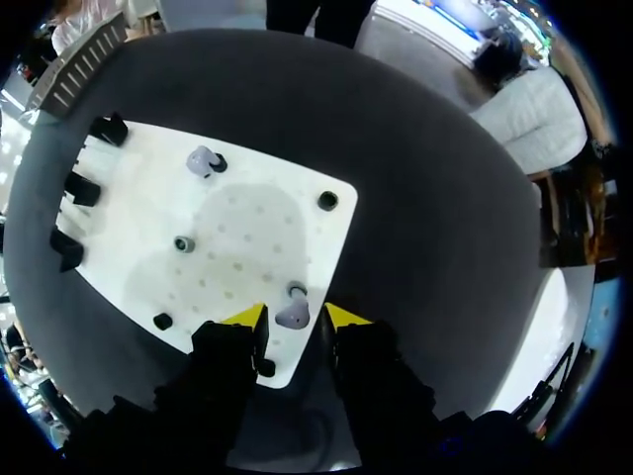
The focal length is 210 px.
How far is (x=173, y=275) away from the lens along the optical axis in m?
0.123

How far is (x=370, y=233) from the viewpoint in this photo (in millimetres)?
145

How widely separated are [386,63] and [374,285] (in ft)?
0.787

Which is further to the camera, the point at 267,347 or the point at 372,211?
the point at 372,211

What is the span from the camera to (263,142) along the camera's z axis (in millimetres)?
146

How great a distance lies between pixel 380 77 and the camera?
0.546ft

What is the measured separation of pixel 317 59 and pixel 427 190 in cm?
16.9

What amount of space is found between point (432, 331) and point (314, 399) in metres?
0.113

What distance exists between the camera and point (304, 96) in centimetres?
15.4

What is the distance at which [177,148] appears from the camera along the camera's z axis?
133mm

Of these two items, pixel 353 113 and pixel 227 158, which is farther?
pixel 353 113

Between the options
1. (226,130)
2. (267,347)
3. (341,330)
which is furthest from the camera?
(226,130)

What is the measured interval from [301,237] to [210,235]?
60 millimetres

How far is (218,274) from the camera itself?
0.412 ft

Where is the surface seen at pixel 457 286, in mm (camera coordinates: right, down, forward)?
(136, 49, 146)

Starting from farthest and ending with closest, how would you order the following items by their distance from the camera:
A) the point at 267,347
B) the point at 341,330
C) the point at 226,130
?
the point at 226,130 > the point at 267,347 > the point at 341,330

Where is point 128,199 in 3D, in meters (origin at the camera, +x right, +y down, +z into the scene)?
(-0.145, -0.026, 0.125)

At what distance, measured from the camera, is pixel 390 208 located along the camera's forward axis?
14.8cm

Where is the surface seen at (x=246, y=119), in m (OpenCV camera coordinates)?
(-0.047, -0.090, 0.147)

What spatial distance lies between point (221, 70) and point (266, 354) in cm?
25.3

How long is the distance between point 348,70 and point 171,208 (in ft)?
0.675

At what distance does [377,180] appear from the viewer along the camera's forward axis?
0.150m
